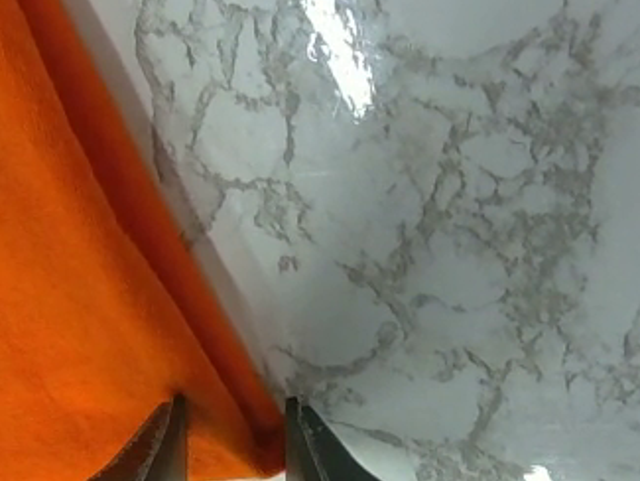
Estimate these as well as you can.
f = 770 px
Q1. How far does the surface at (x=627, y=363) lie from the point of view of this shot (millimeters)? Just the number.
A1. 122

Q2. What's the depth of the surface at (x=83, y=89) in this frame (millimeters)? Just the number.
A2. 127

Q3. whats closer to the camera the surface at (x=20, y=131) or the surface at (x=52, y=389)
A3. surface at (x=20, y=131)

Q4. how far away is the surface at (x=467, y=71) from the camera in this shot
(Unit: millimeters) Just the number.
A4. 110

